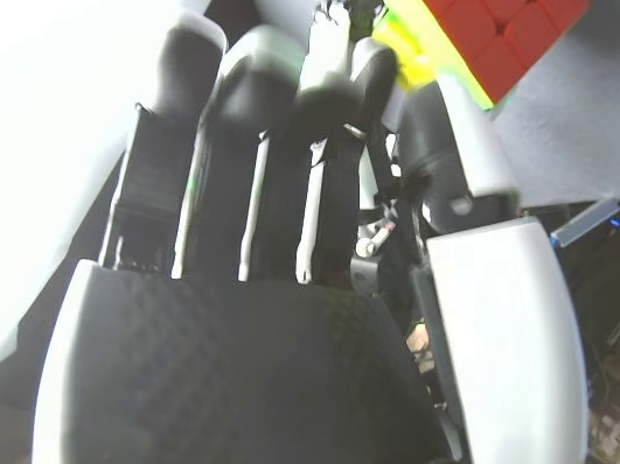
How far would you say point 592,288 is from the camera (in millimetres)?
1608

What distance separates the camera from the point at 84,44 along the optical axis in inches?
18.08

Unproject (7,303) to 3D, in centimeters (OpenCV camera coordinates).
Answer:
(-42.7, 10.1, 55.7)

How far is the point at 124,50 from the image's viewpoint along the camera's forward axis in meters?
0.504

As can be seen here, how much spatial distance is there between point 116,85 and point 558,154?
0.587 metres

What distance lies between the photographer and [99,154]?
21.86 inches

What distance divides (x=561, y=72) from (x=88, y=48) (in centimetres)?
50.1

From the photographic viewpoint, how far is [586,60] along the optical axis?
33.3 cm

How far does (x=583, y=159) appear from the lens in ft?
1.593

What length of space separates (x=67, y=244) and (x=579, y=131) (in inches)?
27.71

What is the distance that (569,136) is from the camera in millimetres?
462

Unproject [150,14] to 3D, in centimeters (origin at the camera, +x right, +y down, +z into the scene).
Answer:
(-19.5, -26.5, 50.7)

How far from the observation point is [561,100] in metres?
0.405

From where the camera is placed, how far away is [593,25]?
0.296 m

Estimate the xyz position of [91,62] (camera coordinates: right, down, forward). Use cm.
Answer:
(-25.1, -19.5, 47.6)
